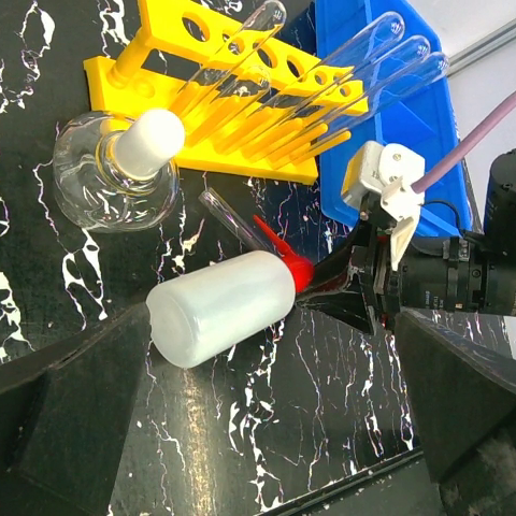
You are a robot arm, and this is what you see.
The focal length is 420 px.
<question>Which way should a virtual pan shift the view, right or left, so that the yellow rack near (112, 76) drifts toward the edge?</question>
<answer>Right</answer>
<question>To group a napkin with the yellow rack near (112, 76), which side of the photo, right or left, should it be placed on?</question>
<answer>Left</answer>
